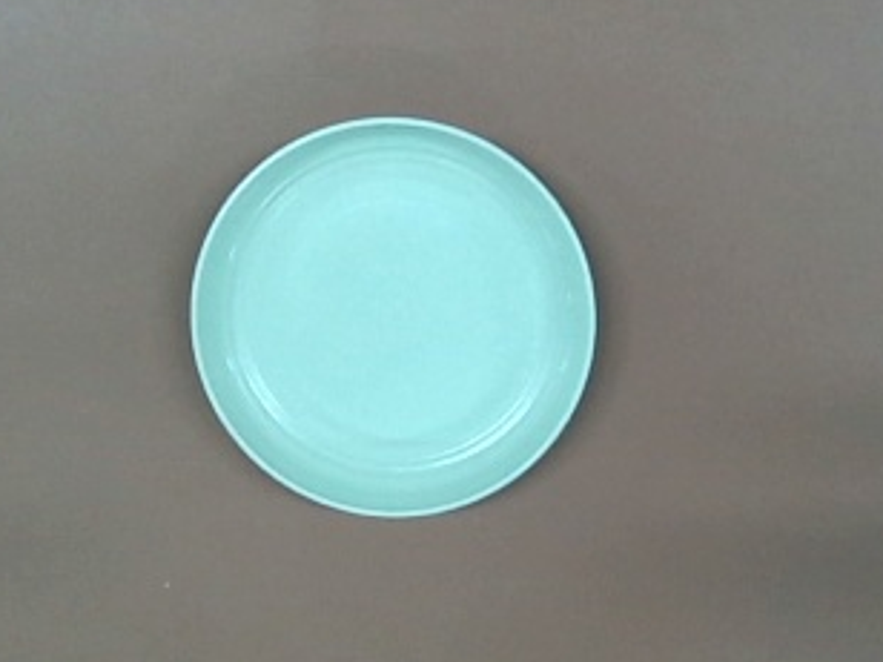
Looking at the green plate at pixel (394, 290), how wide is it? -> approx. 19.8 cm
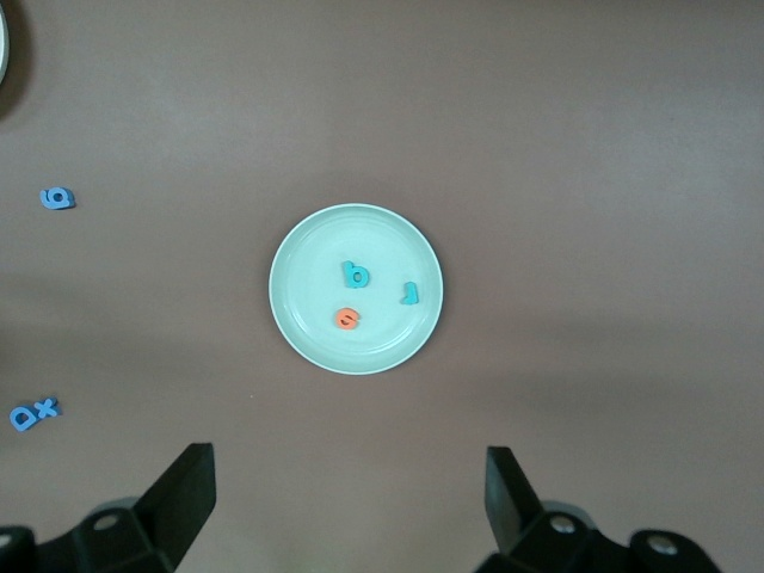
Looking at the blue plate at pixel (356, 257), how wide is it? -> approx. 19.7 cm
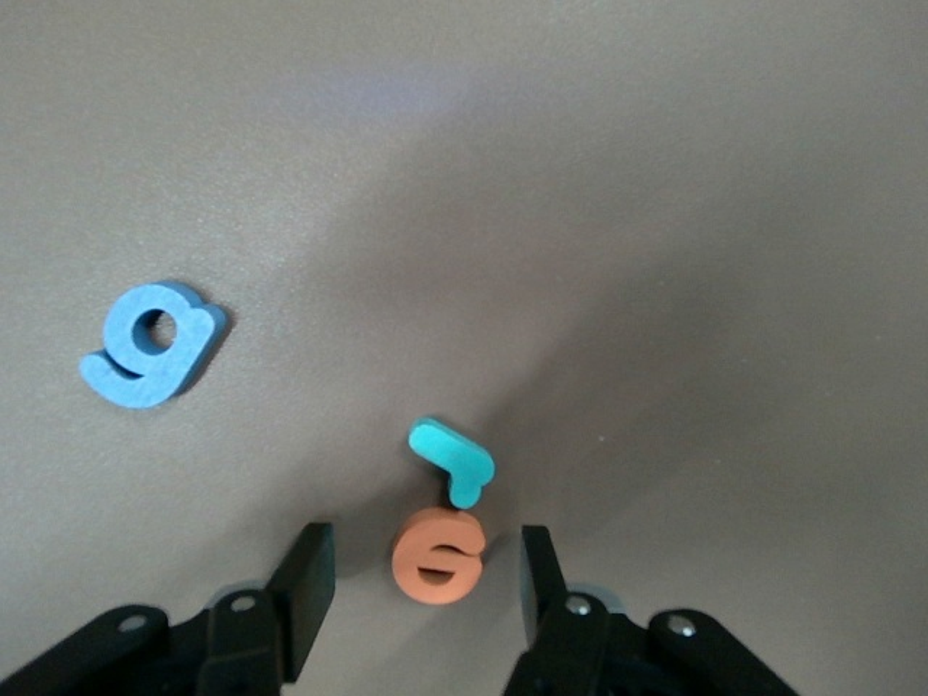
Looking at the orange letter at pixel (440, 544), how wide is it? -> approx. 2.4 cm
